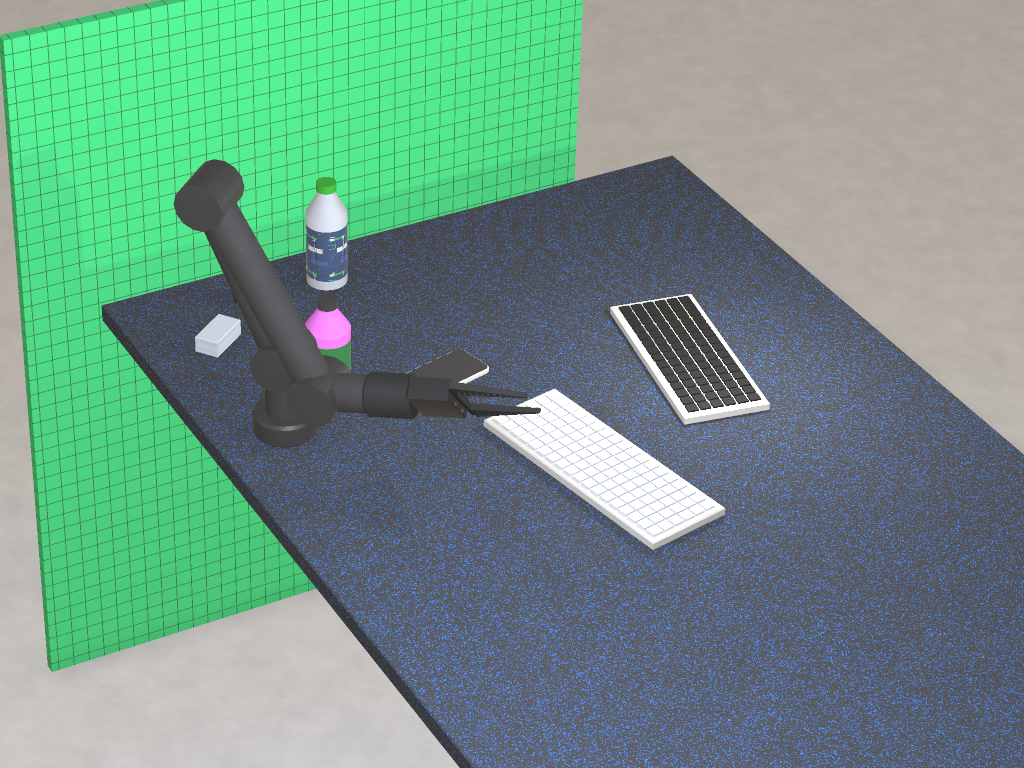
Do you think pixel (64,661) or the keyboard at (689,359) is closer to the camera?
the keyboard at (689,359)
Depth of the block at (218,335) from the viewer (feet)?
14.1 ft
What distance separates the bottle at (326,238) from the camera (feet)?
14.4 ft
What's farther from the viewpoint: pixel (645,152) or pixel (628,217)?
pixel (645,152)
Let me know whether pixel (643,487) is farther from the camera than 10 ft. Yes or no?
yes
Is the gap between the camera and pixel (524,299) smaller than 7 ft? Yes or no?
no
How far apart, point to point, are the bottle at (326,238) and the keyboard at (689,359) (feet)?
1.9 ft
